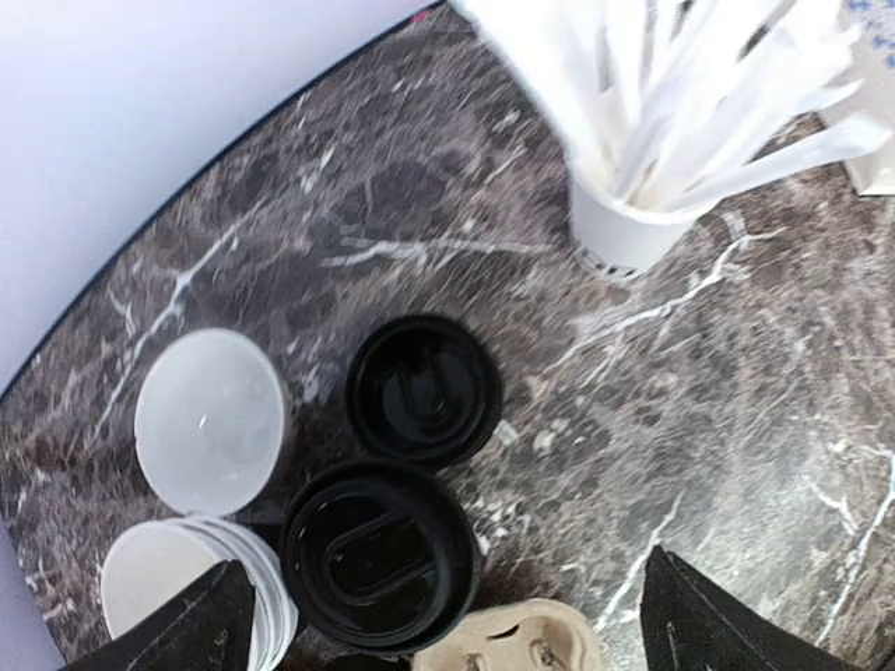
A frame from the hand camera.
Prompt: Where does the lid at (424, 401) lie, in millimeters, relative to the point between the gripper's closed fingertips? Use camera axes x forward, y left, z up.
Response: 188, 9, 16

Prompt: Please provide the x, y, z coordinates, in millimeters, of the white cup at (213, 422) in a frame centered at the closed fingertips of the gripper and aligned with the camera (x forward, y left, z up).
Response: 214, 157, -5

